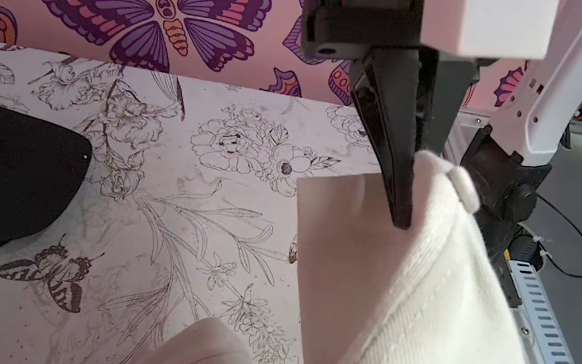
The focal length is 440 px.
How do the surface at 49,208 and the surface at 252,130 compare, which is closer to the camera? -> surface at 49,208
Please report the distance between the lens and the surface at 18,146. (Unit: centimetres) Number only. -> 52.0
Calculate the distance from the surface at 18,146 to the surface at 490,54. (Unit: centimetres) Number only. -> 51.4
is the surface at 76,291 behind the surface at 490,54 depth-wise
Write 1 for yes and 0 for no. -> 1
What distance is the surface at 260,205 from the camera at (centimetres)? Number only. -> 55.5
How far is the surface at 207,109 from me, looking through this camera (centimetres)? Number only. -> 67.6
